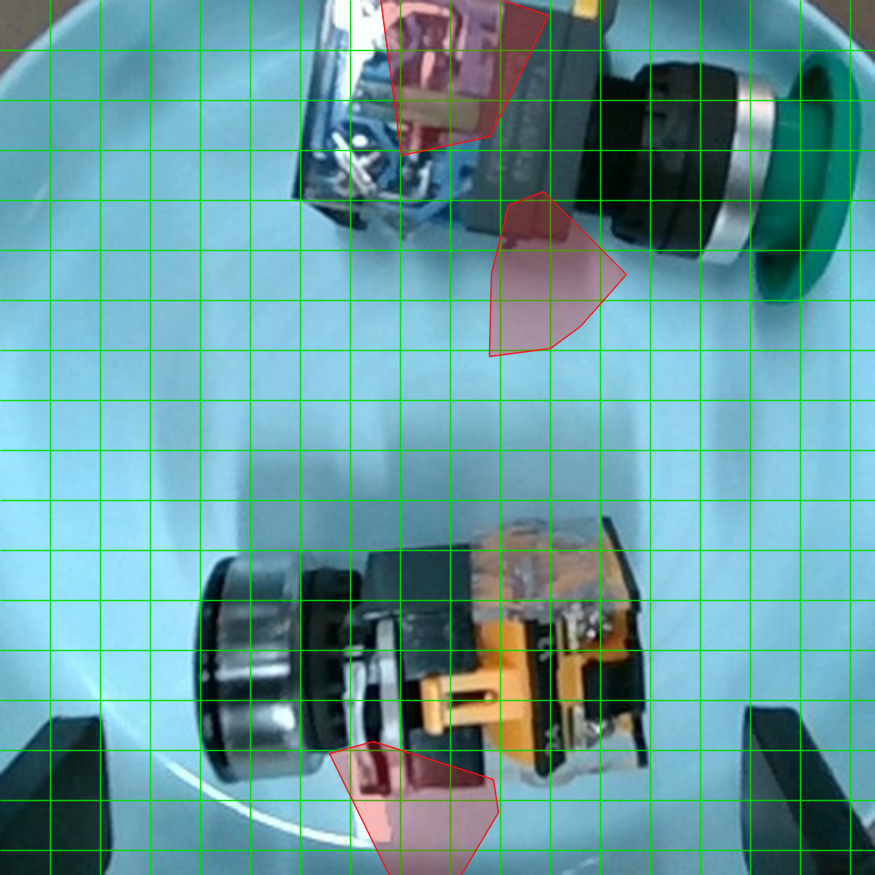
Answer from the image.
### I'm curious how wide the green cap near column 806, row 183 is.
1.2 cm

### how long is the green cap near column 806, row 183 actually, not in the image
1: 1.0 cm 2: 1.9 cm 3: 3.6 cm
3

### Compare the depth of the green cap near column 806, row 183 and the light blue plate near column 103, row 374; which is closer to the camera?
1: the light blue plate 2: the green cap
2

